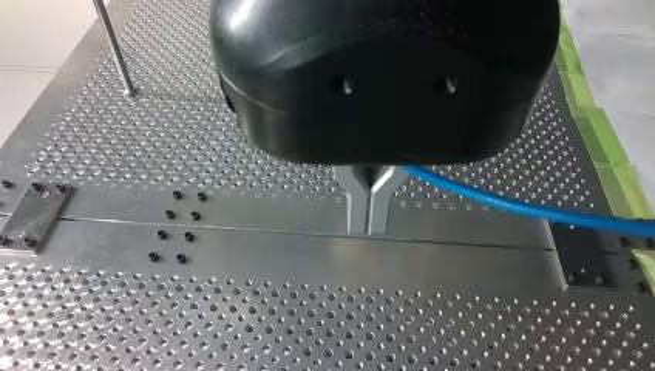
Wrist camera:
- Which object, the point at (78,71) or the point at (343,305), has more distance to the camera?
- The point at (78,71).
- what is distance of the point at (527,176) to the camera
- Roughly 609 mm.
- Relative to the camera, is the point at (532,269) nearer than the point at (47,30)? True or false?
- True.
